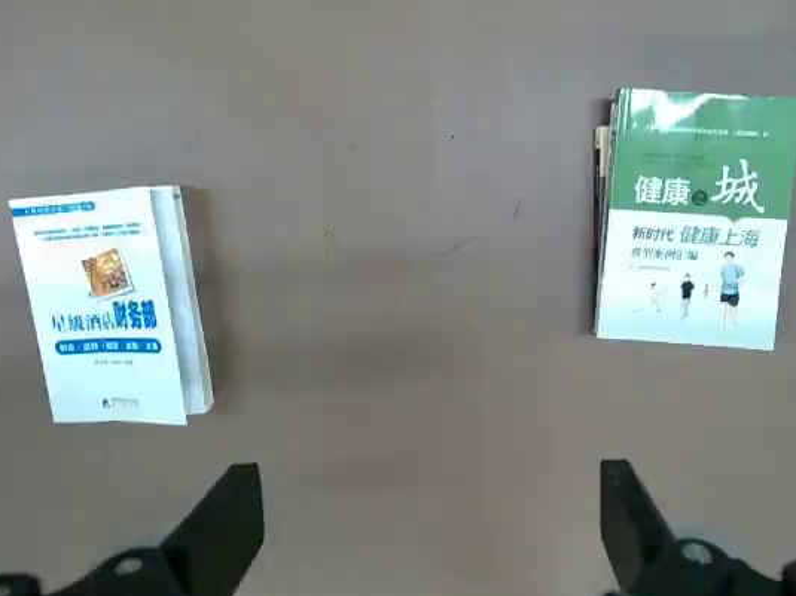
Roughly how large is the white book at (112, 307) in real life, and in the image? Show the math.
True size ~ 23.6 cm
Edges: (94, 192), (130, 421)
Apparent size = sqrt((130 - 94)**2 + (421 - 192)**2) = 232 px
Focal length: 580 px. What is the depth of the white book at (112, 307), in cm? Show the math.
Depth = focal length * true size / apparent size = 580 * 23.6 / 232 = 59.0 cm
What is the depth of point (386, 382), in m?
0.616
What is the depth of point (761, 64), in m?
0.564
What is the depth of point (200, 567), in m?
0.108
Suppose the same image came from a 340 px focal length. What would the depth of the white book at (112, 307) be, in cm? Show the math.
Depth = focal length * true size / apparent size = 340 * 23.6 / 232 = 34.6 cm
